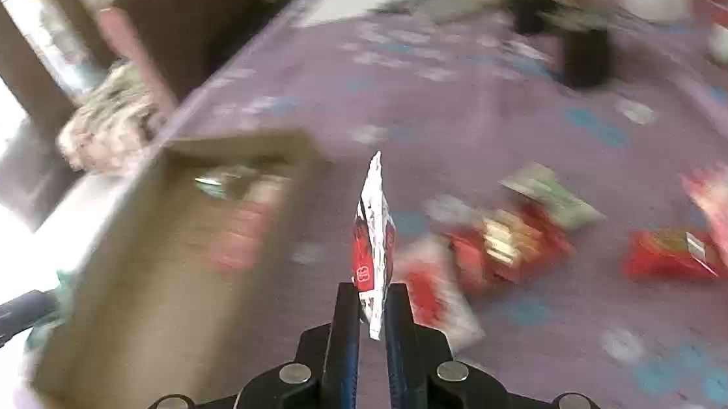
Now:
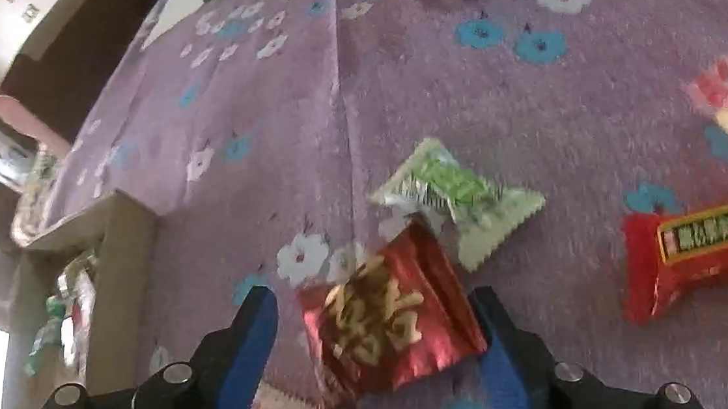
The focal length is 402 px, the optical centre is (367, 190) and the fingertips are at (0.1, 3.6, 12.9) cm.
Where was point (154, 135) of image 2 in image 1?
[319, 100]
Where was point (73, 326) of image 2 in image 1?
[244, 213]
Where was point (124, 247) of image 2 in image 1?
[304, 172]
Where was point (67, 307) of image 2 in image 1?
[225, 199]
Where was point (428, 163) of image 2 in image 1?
[541, 176]
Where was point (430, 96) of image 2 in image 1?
[544, 143]
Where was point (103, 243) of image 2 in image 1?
[289, 164]
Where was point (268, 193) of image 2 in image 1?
[423, 167]
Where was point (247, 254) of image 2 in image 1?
[402, 198]
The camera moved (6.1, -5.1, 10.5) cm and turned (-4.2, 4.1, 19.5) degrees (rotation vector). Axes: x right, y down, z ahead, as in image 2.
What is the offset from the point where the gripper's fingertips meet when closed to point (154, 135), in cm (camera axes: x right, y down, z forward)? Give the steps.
In image 1: (319, 100)
Lens distortion: too large to triangulate
Depth by eye ≈ 29.5 cm
Right of the camera ≈ -17.5 cm
Down from the camera ≈ -4.5 cm
From the fingertips = (right, down, depth) - fingertips = (-17.5, -4.5, 29.5) - (0.1, 3.6, 12.9) = (-17.6, -8.1, 16.6) cm
Between the fingers? no
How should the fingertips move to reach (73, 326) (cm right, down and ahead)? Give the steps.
In image 1: (244, 213)
Lens distortion: too large to triangulate
Depth by eye ≈ 20.7 cm
Right of the camera ≈ -19.9 cm
Down from the camera ≈ 9.2 cm
From the fingertips = (right, down, depth) - fingertips = (-19.9, 9.2, 20.7) - (0.1, 3.6, 12.9) = (-20.0, 5.6, 7.8) cm
Between the fingers? no
